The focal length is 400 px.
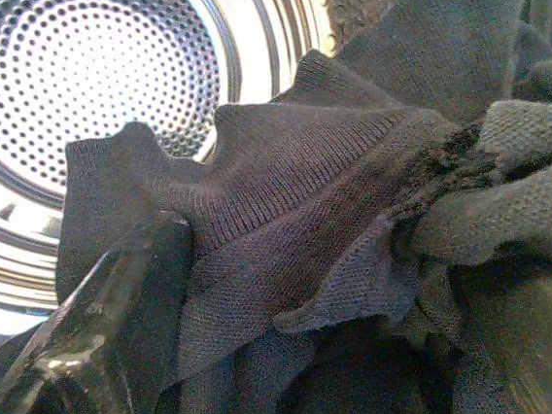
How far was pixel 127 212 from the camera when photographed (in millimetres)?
109

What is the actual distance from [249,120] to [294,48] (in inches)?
18.77

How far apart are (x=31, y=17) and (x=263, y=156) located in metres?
0.488

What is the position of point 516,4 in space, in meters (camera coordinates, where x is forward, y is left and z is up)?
(0.105, -0.067, 0.056)

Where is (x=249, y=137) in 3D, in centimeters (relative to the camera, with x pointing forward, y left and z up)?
(10.5, 0.7, 1.9)

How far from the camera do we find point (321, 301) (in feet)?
0.246

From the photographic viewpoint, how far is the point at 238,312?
0.282 ft

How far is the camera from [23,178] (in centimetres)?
48.3

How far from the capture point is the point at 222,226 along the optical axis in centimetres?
9.2

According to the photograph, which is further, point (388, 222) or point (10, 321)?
point (10, 321)

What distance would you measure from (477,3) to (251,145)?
76 millimetres

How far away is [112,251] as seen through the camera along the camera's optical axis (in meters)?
0.074

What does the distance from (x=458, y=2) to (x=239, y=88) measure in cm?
47.9

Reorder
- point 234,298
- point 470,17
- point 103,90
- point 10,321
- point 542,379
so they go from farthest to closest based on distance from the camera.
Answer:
1. point 103,90
2. point 10,321
3. point 470,17
4. point 234,298
5. point 542,379

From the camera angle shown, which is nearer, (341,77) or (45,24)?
(341,77)

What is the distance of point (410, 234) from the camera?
7.7 cm

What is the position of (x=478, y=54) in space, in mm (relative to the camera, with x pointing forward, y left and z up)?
(108, -57, 43)

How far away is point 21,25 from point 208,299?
505mm

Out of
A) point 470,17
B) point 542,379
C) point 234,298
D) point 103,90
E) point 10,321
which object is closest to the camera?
point 542,379

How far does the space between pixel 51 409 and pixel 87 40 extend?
0.526 m

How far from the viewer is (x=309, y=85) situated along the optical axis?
0.397 ft

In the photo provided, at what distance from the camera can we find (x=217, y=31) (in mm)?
524

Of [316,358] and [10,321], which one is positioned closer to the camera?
[316,358]
